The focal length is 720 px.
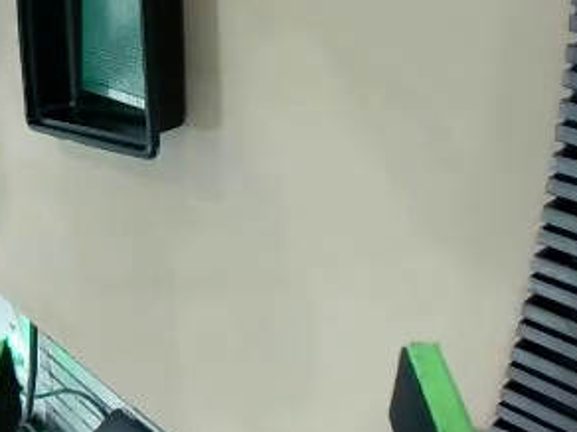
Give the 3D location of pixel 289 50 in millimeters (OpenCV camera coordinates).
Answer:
(1, -70, 295)

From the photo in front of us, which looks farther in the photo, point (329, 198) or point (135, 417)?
point (135, 417)

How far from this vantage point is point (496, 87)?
234 millimetres

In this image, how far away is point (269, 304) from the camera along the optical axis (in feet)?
1.118

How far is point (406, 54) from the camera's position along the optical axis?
25.6cm

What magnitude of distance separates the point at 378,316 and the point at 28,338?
705 millimetres

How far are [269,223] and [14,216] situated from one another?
292 millimetres

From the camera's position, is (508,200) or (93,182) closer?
(508,200)

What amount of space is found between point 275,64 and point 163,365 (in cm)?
21.0

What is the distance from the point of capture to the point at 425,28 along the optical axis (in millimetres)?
248

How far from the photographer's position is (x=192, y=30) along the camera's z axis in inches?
13.24

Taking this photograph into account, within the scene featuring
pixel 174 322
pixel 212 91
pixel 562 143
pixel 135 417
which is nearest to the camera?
pixel 562 143

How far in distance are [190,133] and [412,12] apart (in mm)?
145

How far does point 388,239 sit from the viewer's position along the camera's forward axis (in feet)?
0.924

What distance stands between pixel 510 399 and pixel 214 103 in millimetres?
197

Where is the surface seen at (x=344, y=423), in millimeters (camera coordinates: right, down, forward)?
(28, 96, 320)

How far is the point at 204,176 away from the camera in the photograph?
355 mm

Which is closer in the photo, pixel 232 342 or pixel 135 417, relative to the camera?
pixel 232 342

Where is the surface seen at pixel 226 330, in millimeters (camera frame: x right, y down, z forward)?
(-32, 60, 368)

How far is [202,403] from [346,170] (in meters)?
0.183

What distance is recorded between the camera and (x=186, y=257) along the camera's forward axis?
381 mm

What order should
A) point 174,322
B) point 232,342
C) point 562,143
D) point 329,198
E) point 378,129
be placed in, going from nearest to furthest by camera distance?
1. point 562,143
2. point 378,129
3. point 329,198
4. point 232,342
5. point 174,322

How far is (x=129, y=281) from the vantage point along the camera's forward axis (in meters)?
0.428
